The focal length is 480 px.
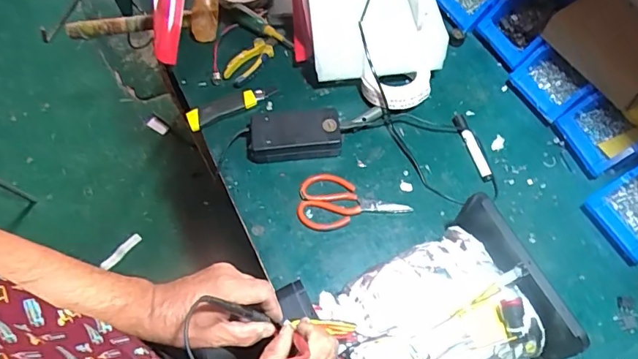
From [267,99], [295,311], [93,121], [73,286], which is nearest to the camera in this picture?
[73,286]

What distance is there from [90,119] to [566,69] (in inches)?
57.16

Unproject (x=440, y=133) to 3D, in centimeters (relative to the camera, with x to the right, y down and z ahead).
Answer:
(21.5, -8.1, 83.4)

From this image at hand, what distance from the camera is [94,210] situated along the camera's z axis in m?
1.51

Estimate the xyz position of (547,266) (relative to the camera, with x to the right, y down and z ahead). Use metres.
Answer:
(0.356, 0.135, 0.728)

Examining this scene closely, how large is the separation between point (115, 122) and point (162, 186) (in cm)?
32.4

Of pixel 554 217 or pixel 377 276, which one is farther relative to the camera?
pixel 554 217

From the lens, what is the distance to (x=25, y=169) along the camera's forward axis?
157.5 centimetres

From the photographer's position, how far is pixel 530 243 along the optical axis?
742 millimetres

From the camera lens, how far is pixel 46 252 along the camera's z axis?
43.3cm

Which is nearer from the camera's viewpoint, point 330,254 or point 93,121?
point 330,254

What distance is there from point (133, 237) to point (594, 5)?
134.4 centimetres

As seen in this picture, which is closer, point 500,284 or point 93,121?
point 500,284

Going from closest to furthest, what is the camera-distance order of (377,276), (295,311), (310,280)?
(295,311) < (377,276) < (310,280)

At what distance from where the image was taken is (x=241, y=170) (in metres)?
0.80

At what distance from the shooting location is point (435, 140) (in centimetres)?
83.0

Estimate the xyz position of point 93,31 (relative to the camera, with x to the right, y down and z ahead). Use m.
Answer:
(-0.411, -0.269, 0.883)

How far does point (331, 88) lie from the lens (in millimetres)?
877

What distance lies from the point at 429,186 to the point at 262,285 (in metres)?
0.41

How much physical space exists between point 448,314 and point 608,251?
337 mm

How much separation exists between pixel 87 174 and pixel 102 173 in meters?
0.05

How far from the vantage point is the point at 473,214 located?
68.4 centimetres

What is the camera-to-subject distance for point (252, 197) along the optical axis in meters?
0.78
